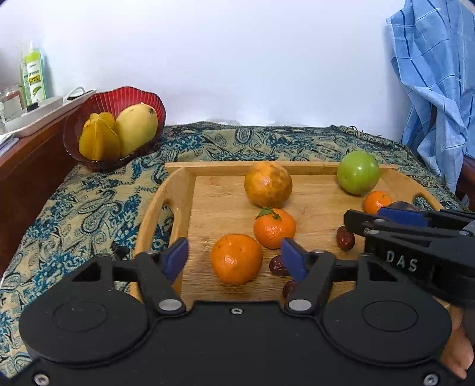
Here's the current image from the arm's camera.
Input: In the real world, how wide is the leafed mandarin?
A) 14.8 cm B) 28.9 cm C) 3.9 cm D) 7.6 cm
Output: C
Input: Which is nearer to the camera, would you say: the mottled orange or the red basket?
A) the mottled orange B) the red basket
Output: A
